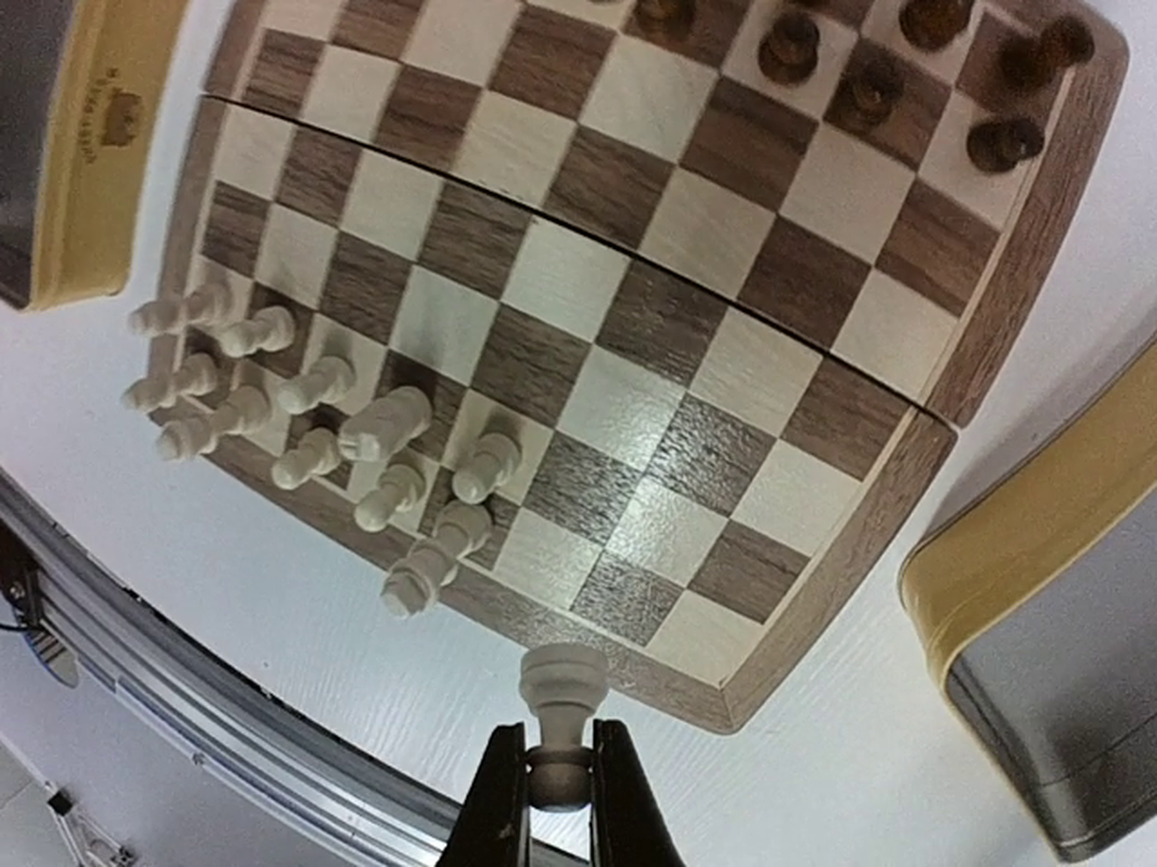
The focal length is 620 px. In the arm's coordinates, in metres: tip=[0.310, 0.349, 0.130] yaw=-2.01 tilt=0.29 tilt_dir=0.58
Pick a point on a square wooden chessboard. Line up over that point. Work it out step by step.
Square wooden chessboard: pixel (686, 416)
Spot straight below the gripper: (561, 750)
Error right in the image: about 0.011 m
Error up in the image: about 0.027 m
Image right, in the arm's axes = (cos(yaw), sin(yaw)) = (cos(-2.01), sin(-2.01)) = (-0.425, -0.905)
Image up, in the arm's axes = (-sin(yaw), cos(yaw)) = (0.905, -0.425)
Move = error right * image right + error up * image up = 0.011 * (-0.425, -0.905) + 0.027 * (0.905, -0.425) = (0.020, -0.021) m
Goal = tip + move = (0.310, 0.349) + (0.020, -0.021) = (0.330, 0.328) m
Length of the move = sqrt(0.020^2 + (-0.021)^2) = 0.029 m
Lined up before the move (within 0.02 m)? 0.029 >= 0.02, so no
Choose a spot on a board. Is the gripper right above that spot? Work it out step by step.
Board: pixel (597, 362)
Spot straight below the gripper: (561, 750)
Error right in the image: about -0.015 m, ignoring height (the point only appears right of the landing spot because of the viewpoint)
Error up in the image: about 0.043 m
Image right, in the arm's axes = (cos(yaw), sin(yaw)) = (cos(-2.01), sin(-2.01)) = (-0.425, -0.905)
Image up, in the arm's axes = (-sin(yaw), cos(yaw)) = (0.905, -0.425)
Move = error right * image right + error up * image up = -0.015 * (-0.425, -0.905) + 0.043 * (0.905, -0.425) = (0.045, -0.005) m
Goal = tip + move = (0.310, 0.349) + (0.045, -0.005) = (0.355, 0.344) m
Length of the move = sqrt(0.045^2 + (-0.005)^2) = 0.045 m
Lined up (within 0.02 m)? 0.045 >= 0.02, so no
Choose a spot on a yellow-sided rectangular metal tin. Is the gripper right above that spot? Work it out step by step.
Yellow-sided rectangular metal tin: pixel (1024, 544)
Spot straight below the gripper: (561, 750)
Error right in the image: about 0.124 m
Error up in the image: about -0.003 m
Image right, in the arm's axes = (cos(yaw), sin(yaw)) = (cos(-2.01), sin(-2.01)) = (-0.425, -0.905)
Image up, in the arm's axes = (-sin(yaw), cos(yaw)) = (0.905, -0.425)
Move = error right * image right + error up * image up = 0.124 * (-0.425, -0.905) + (-0.003) * (0.905, -0.425) = (-0.055, -0.111) m
Goal = tip + move = (0.310, 0.349) + (-0.055, -0.111) = (0.255, 0.238) m
Length of the move = sqrt((-0.055)^2 + (-0.111)^2) = 0.124 m
Lined up (within 0.02 m)? 0.124 >= 0.02, so no
